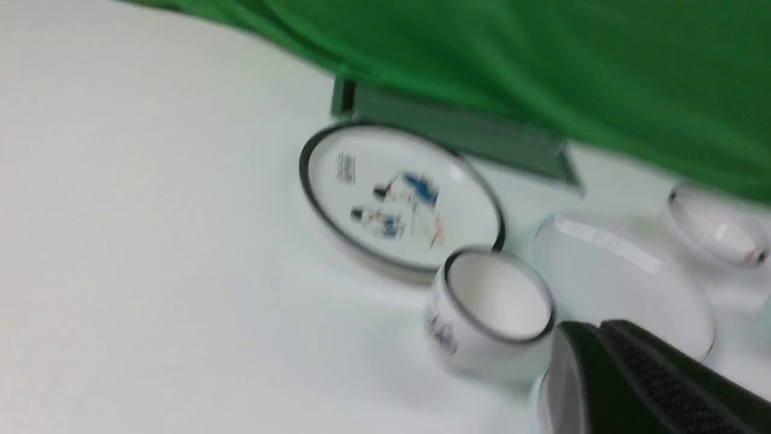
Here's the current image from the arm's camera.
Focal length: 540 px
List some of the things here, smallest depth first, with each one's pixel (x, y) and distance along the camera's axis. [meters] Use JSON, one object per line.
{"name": "white cup", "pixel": [488, 313], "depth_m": 0.385}
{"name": "white plate with black rim", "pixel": [405, 201], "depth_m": 0.457}
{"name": "dark green tray", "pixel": [496, 138], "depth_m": 0.573}
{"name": "green cloth", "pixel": [682, 87], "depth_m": 0.664}

